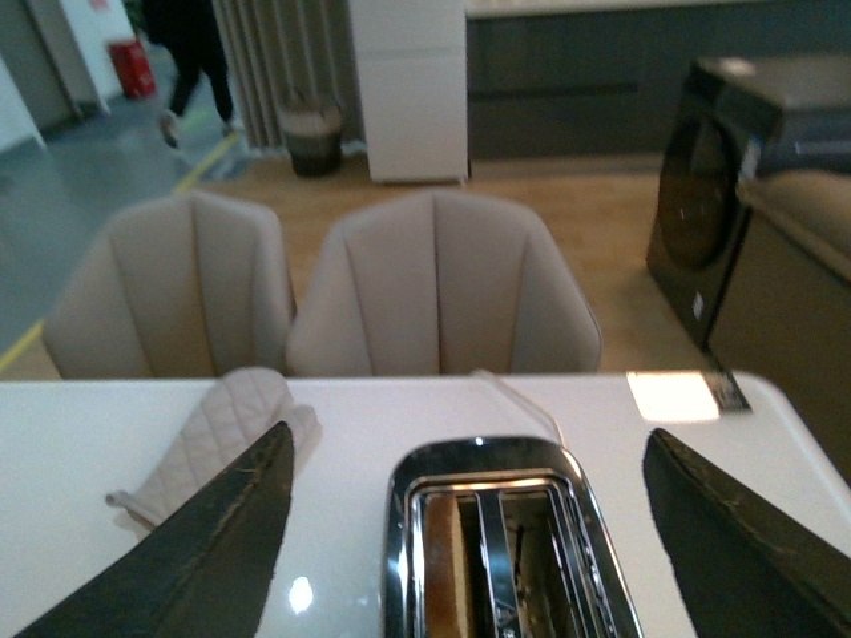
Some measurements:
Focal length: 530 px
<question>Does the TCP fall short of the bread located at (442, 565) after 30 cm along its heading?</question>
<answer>No.</answer>
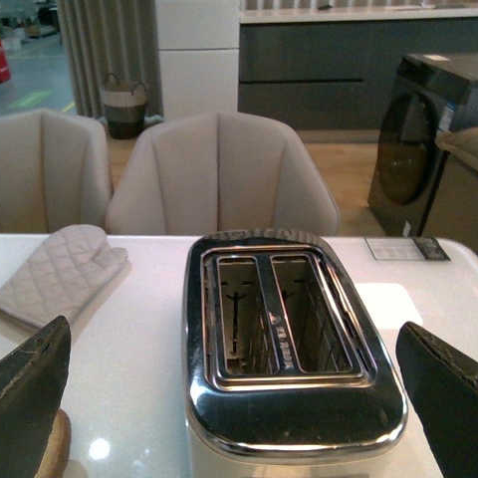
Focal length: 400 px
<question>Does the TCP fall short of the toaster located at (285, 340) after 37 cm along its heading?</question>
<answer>No.</answer>
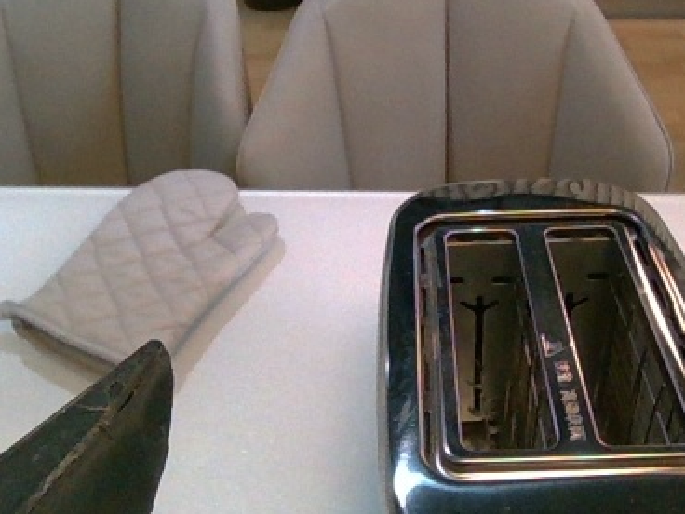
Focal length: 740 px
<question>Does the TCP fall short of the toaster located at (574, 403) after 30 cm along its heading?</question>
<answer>No.</answer>
